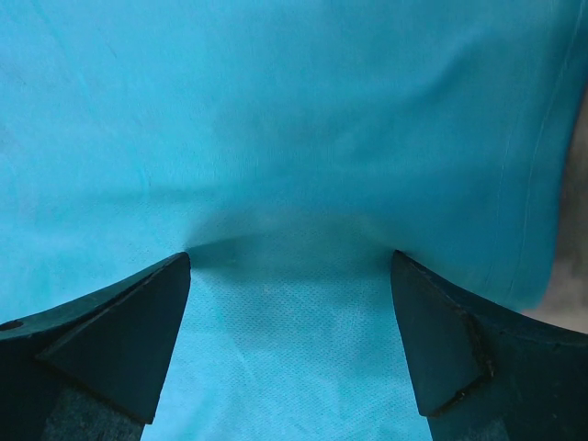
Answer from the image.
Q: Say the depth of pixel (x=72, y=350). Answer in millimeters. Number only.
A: 74
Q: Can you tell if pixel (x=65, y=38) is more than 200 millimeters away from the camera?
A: No.
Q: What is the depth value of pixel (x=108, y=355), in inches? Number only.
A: 3.5
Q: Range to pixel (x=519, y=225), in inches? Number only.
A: 5.4
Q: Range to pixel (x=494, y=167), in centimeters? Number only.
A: 13.1
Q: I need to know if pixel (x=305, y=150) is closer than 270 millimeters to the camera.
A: Yes.
